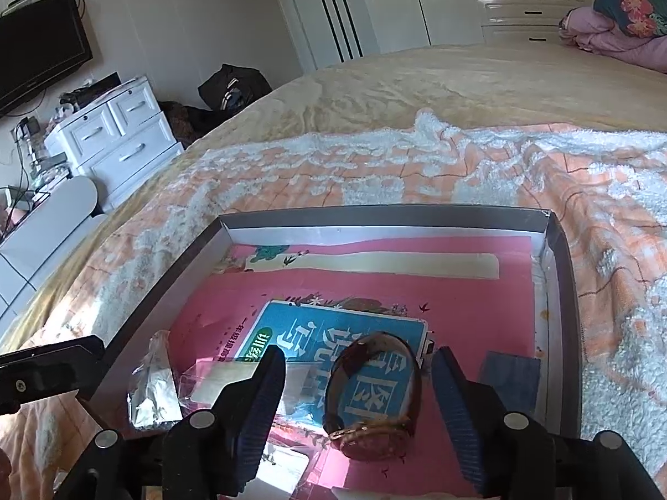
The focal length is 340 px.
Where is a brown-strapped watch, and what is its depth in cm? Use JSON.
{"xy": [368, 439], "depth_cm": 13.9}
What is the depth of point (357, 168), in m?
0.407
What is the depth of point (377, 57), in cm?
129.0
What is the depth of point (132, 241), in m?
0.440
